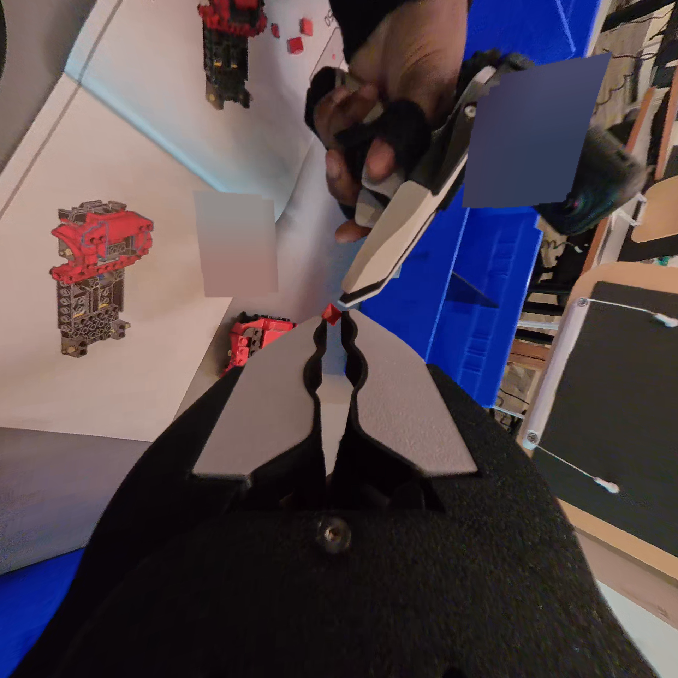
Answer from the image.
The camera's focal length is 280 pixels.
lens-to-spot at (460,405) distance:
80 mm
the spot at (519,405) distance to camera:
3745 mm
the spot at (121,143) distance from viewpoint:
161 mm
